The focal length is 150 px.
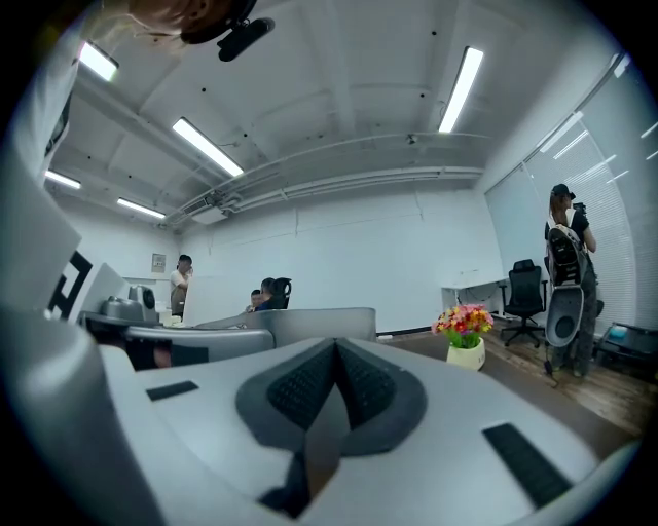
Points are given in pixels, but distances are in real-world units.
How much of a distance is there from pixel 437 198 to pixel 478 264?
1.470 meters

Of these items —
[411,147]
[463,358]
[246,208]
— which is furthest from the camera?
[246,208]

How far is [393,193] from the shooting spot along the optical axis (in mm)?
2788

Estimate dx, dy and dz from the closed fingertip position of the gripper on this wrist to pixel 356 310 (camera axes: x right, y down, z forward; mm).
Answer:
(55, 67, 272)

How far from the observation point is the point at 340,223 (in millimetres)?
2895

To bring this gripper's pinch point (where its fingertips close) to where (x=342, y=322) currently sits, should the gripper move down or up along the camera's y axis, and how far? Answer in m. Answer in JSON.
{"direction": "down", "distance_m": 0.100}

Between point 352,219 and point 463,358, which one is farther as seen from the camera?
point 352,219

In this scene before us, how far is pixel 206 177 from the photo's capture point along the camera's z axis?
2.365m

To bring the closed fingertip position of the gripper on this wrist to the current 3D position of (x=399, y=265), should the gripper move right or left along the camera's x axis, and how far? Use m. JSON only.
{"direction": "right", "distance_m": 1.097}

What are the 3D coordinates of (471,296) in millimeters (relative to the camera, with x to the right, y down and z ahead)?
(2267, 564, 2106)

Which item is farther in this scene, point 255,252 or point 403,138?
point 255,252

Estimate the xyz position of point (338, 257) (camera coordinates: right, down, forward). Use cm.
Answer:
(3.1, -10.5, 281.6)

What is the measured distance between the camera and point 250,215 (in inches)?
130.51

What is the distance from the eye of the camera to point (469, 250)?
2.330 metres

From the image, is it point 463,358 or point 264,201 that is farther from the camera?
point 264,201

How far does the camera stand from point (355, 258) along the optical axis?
108.76 inches

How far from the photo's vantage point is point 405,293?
2.533 m

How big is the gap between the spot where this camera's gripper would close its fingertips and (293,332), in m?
0.369

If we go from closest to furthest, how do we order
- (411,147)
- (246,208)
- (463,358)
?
(463,358) < (411,147) < (246,208)

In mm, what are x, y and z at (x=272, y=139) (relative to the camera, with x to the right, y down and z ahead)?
(-1174, -2272, 2270)

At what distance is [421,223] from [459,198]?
3.414ft

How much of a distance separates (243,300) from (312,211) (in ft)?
7.974

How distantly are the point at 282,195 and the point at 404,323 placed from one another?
3.188 metres

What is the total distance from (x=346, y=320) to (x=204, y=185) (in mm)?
4269

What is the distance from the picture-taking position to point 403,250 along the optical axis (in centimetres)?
261.8

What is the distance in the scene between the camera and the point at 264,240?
3135mm

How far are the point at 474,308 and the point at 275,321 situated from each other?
1.968 feet
